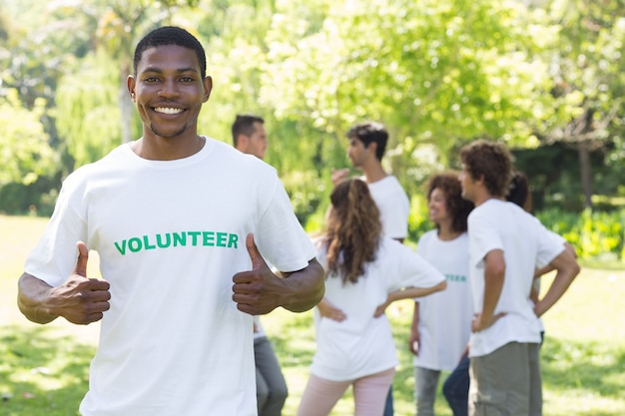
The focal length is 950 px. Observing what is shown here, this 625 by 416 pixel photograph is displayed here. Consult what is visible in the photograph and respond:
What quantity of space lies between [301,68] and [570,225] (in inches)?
246

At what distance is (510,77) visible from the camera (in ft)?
63.8

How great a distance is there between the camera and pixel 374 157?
21.3 ft

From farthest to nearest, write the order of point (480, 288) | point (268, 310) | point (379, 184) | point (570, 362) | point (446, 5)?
point (446, 5), point (570, 362), point (379, 184), point (480, 288), point (268, 310)

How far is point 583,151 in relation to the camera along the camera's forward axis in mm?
27375

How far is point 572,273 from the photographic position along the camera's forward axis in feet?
17.3

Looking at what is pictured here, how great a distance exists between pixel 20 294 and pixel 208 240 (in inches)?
21.8

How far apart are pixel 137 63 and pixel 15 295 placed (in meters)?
12.4

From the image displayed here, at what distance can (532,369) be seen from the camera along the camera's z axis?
5230 mm

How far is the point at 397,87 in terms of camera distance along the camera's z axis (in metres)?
18.2

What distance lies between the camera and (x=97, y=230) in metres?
2.79

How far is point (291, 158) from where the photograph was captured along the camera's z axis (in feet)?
87.9

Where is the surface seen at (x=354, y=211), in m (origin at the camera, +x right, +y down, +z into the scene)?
(0.23, 0.02, 5.18)

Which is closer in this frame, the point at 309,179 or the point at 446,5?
the point at 446,5

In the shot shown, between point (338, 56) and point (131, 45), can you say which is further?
point (131, 45)

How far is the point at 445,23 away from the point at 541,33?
3.14 m

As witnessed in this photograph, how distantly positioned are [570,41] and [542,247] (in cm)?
1881

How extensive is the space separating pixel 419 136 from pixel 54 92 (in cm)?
3044

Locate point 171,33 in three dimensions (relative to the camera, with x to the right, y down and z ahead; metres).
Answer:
(-0.43, -0.53, 2.91)

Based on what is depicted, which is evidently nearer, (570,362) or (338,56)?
(570,362)

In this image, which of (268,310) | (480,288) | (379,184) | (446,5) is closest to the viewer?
(268,310)

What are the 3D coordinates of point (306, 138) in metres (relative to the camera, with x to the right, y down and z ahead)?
(-0.18, -1.96, 26.66)

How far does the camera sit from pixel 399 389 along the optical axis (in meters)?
8.34
